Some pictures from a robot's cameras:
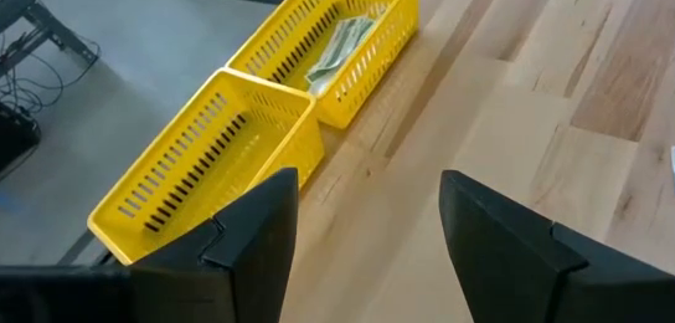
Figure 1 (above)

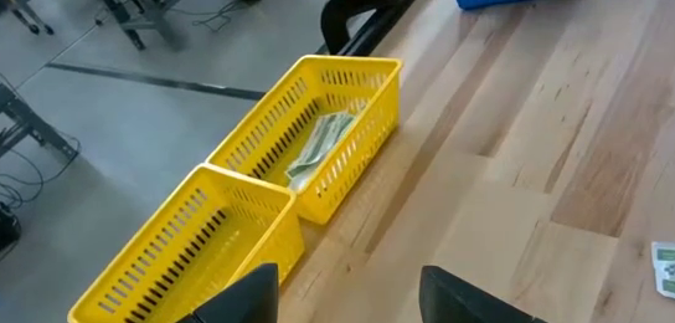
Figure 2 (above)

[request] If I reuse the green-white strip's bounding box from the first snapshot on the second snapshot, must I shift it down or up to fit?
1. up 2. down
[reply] 2
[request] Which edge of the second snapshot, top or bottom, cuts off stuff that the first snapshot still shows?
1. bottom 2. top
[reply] 1
